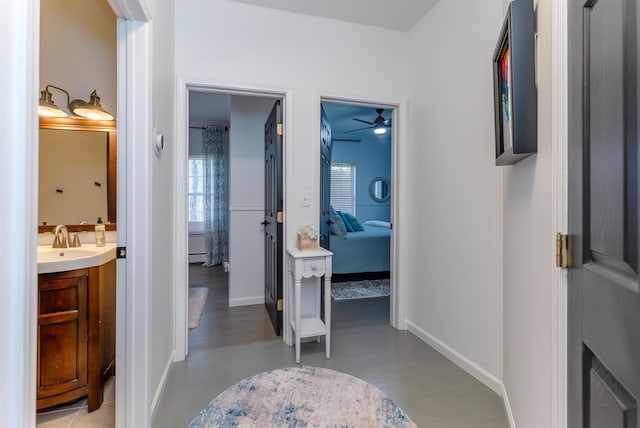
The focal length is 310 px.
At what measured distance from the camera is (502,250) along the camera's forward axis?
1916 millimetres

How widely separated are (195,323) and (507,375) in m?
2.62

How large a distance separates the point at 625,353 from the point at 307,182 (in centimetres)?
226

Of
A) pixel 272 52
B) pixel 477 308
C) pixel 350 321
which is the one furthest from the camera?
pixel 350 321

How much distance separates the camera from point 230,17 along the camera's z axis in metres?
2.50

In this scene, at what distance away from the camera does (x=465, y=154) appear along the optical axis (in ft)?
7.25

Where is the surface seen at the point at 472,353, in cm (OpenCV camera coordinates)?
(105, 96, 214)

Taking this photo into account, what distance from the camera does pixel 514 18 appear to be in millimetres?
1262

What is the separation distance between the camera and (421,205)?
108 inches

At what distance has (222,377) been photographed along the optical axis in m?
2.10

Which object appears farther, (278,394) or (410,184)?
(410,184)

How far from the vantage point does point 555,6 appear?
1002 millimetres

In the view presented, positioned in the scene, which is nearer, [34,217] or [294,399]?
[34,217]

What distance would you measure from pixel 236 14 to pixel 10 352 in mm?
2663

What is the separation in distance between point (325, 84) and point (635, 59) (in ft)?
7.75

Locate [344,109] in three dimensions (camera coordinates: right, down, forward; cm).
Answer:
(41, -173, 517)

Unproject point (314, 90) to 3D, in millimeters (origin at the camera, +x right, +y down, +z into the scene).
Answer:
(-47, -1064, 2691)

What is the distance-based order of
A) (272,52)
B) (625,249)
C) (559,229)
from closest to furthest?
(625,249) → (559,229) → (272,52)

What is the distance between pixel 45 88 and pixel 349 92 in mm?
2221

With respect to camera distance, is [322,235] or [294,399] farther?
[322,235]

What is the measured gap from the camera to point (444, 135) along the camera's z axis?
244 cm

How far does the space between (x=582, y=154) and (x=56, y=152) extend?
287 centimetres

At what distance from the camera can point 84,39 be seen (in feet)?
7.13
